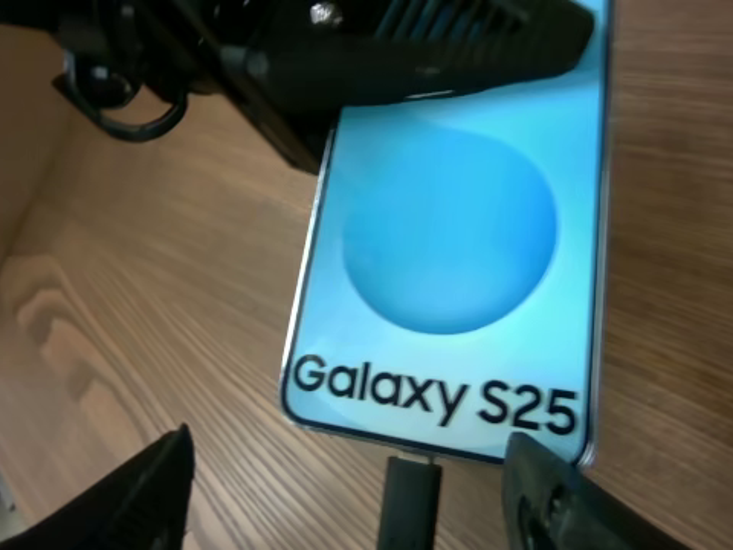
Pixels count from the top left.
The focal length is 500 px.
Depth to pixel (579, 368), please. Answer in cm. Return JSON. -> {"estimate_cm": 9.7}
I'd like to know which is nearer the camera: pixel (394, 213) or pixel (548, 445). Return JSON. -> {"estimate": "pixel (548, 445)"}
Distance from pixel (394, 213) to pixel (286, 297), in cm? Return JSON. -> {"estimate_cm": 27.0}
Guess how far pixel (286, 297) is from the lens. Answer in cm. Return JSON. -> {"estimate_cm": 38.0}
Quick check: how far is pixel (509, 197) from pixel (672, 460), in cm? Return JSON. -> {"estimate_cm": 18.8}
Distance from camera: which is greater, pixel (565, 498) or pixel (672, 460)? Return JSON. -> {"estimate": "pixel (672, 460)"}
